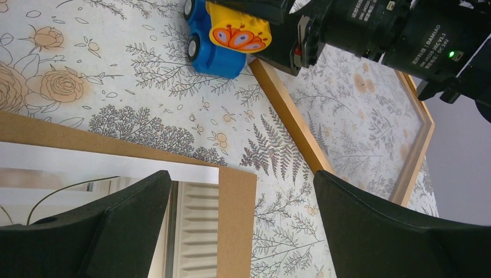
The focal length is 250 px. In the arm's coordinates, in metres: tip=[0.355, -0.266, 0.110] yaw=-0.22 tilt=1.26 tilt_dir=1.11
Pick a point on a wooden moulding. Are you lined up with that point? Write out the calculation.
Wooden moulding: pixel (275, 90)
Going straight down, the gripper lands at: (182, 188)
Gap right in the picture ≈ 0.102 m
Gap up in the picture ≈ 0.122 m
Picture right, in the arm's axes = (cos(yaw), sin(yaw)) = (cos(-0.22), sin(-0.22)) = (0.976, -0.218)
Picture up, in the arm's axes = (-sin(yaw), cos(yaw)) = (0.218, 0.976)
Move = gap right * picture right + gap up * picture up = 0.102 * (0.976, -0.218) + 0.122 * (0.218, 0.976) = (0.126, 0.097) m
New position = tip + move = (0.355, -0.266) + (0.126, 0.097) = (0.481, -0.169) m
Distance to move = sqrt(0.126^2 + 0.097^2) = 0.159 m
Lined up (within 0.02 m)? 0.159 >= 0.02, so no
